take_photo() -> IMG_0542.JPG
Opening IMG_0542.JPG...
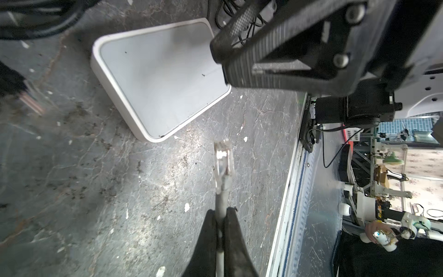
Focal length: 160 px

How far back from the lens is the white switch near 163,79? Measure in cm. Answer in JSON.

{"value_cm": 11.6}

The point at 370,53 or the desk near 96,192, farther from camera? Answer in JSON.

{"value": "desk near 96,192"}

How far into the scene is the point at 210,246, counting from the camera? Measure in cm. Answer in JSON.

{"value_cm": 7.1}

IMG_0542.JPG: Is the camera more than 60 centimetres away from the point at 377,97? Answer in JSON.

{"value": false}

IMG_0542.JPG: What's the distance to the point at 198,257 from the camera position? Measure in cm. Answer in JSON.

{"value_cm": 6.5}

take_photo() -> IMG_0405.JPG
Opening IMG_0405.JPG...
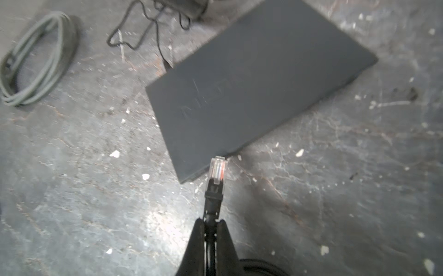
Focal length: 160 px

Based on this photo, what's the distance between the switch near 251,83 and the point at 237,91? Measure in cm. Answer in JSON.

{"value_cm": 1.2}

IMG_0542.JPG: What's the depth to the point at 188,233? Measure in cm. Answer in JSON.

{"value_cm": 15.3}

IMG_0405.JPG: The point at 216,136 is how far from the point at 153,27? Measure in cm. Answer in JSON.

{"value_cm": 20.1}

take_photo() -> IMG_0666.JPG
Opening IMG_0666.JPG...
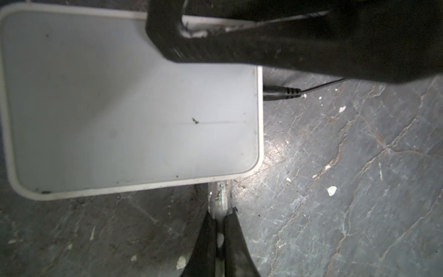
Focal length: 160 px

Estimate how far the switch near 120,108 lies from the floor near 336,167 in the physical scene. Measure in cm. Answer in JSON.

{"value_cm": 14.0}

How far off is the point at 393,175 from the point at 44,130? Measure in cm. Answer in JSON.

{"value_cm": 22.2}

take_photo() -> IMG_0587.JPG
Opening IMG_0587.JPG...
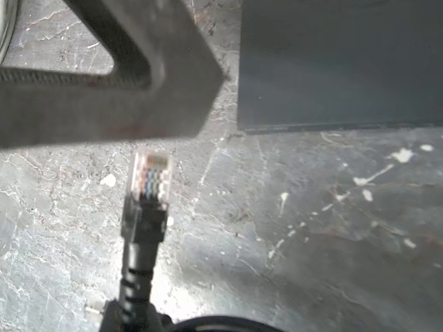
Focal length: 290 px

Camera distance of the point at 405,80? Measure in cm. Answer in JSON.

{"value_cm": 12.8}

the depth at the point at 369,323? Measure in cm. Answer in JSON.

{"value_cm": 14.2}

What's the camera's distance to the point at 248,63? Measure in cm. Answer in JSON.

{"value_cm": 14.5}

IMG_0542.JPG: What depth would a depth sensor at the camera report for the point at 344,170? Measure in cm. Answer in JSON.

{"value_cm": 60.7}

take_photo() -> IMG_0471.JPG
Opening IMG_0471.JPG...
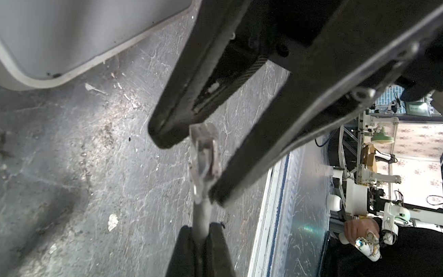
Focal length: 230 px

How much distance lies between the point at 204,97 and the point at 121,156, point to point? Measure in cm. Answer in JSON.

{"value_cm": 6.0}

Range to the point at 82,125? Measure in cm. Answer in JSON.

{"value_cm": 9.9}

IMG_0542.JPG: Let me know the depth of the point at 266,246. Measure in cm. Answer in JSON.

{"value_cm": 25.0}

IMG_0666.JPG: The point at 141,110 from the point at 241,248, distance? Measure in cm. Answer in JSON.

{"value_cm": 7.3}

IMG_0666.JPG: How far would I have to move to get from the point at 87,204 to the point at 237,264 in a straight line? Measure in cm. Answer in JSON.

{"value_cm": 8.3}

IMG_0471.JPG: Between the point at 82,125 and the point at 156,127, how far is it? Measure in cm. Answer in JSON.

{"value_cm": 5.0}

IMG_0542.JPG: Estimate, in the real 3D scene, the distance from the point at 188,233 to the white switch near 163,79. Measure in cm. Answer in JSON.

{"value_cm": 13.6}

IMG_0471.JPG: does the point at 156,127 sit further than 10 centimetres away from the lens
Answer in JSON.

{"value": false}

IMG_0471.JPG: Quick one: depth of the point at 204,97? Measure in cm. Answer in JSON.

{"value_cm": 9.0}

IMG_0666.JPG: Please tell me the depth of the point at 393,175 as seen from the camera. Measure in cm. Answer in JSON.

{"value_cm": 12.4}

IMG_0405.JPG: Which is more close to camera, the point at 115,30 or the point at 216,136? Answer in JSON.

{"value": "point at 216,136"}

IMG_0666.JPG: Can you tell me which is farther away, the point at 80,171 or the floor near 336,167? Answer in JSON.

{"value": "floor near 336,167"}

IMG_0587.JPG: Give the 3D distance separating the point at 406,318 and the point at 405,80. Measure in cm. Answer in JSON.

{"value_cm": 8.5}

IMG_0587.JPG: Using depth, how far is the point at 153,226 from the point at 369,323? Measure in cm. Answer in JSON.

{"value_cm": 10.7}

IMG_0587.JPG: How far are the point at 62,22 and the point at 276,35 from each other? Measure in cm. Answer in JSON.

{"value_cm": 19.7}

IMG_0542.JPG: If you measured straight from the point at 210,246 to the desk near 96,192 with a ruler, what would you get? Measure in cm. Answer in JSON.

{"value_cm": 8.7}

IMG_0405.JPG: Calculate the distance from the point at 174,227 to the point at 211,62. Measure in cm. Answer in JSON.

{"value_cm": 14.3}

